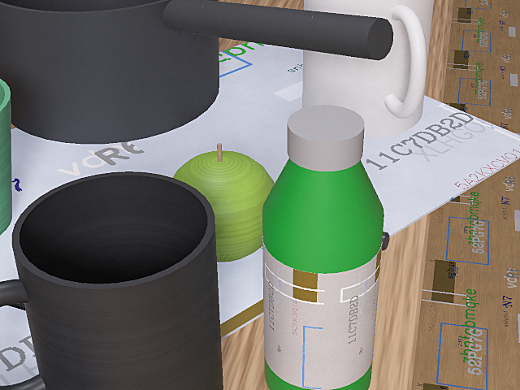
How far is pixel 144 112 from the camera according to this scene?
58.8 cm

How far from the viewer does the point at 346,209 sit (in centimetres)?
33.9

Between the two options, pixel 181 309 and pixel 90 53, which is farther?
pixel 90 53

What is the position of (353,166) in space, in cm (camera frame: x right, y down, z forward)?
(3.7, -1.1, 34.0)

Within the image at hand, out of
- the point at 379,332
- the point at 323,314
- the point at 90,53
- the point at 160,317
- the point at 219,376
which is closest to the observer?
the point at 160,317

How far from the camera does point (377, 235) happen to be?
0.351 m

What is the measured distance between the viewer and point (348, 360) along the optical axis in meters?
0.377

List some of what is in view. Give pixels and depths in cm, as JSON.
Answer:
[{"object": "mug", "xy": [374, 78], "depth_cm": 57.1}]

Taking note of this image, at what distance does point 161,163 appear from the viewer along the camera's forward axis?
0.571m

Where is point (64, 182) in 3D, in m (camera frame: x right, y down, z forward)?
(-0.124, -0.008, 0.554)

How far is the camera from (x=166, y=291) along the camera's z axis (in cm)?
32.9

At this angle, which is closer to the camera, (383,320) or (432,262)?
(383,320)

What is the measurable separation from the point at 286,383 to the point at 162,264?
80 millimetres

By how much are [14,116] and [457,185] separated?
30.7 centimetres

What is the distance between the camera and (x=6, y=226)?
20.11 inches

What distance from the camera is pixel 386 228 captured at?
0.507 metres

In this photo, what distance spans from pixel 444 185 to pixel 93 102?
234 millimetres

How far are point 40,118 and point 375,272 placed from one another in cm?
31.4
